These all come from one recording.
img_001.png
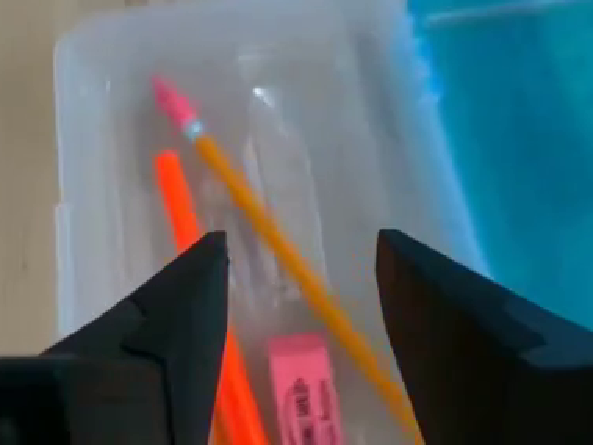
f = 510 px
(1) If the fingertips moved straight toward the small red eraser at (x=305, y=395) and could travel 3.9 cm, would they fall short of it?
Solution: yes
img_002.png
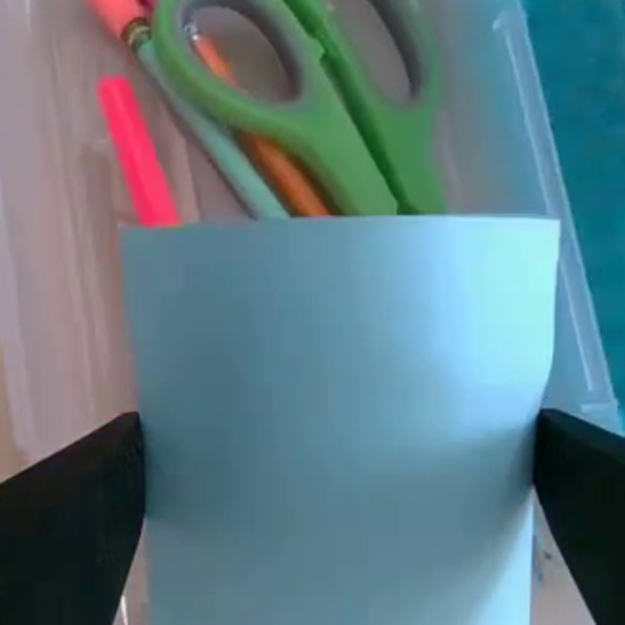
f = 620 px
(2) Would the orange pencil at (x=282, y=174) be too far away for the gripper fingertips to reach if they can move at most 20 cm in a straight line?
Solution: no
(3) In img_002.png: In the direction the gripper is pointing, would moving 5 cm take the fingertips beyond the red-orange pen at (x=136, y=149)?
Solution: no
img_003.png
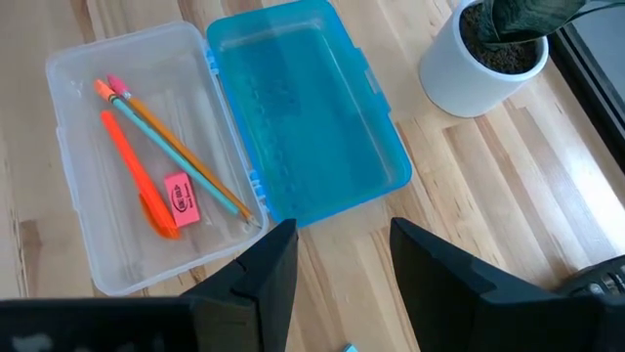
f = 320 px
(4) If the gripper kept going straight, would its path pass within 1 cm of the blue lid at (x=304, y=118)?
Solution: no
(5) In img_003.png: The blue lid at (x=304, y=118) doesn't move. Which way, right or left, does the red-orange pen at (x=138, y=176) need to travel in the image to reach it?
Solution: right
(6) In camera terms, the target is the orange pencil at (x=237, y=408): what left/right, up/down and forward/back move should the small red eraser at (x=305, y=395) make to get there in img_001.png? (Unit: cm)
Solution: left: 2.3 cm, down: 0.4 cm, back: 0.0 cm
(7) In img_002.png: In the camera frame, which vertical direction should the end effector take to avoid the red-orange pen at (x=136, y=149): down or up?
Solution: down
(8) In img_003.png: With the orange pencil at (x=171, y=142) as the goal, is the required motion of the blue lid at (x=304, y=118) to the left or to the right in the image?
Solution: left
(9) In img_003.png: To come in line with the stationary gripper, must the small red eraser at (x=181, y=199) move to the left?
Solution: no
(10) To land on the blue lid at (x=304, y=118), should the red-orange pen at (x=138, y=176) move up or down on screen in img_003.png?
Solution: up
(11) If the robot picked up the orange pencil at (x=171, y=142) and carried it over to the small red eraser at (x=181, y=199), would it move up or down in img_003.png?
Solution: down
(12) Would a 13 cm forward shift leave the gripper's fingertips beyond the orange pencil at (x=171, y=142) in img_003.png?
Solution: no
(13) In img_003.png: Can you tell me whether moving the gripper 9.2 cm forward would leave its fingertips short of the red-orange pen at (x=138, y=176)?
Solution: yes
